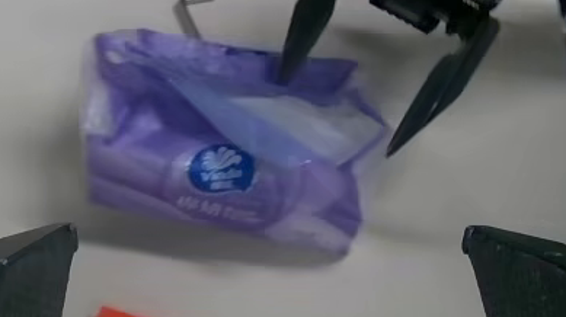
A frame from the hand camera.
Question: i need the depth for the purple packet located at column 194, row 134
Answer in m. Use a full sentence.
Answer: Looking through the camera, the purple packet located at column 194, row 134 is about 0.239 m away.

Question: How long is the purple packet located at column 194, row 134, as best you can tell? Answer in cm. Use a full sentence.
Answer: Tip to tip, the purple packet located at column 194, row 134 measures about 12.3 cm.

